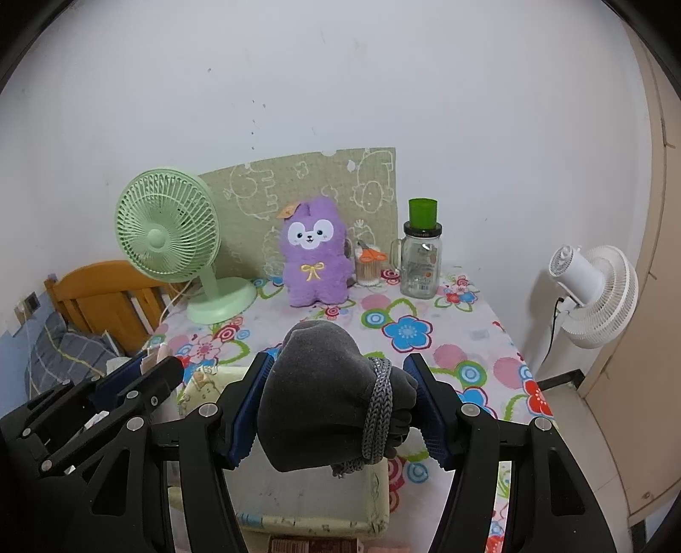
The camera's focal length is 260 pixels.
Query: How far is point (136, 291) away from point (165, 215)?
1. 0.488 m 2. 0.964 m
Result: 1
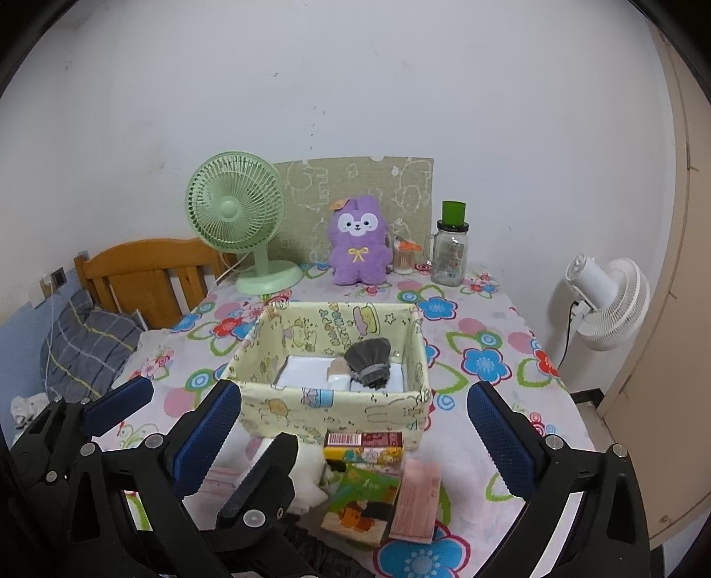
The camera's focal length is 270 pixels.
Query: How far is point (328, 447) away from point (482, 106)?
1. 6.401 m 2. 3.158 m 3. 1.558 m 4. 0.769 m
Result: 4
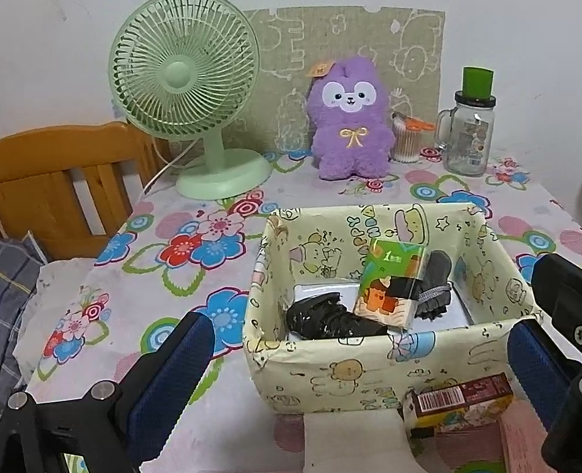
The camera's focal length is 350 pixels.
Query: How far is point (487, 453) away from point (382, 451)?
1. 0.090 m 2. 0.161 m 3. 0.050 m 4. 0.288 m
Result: 1
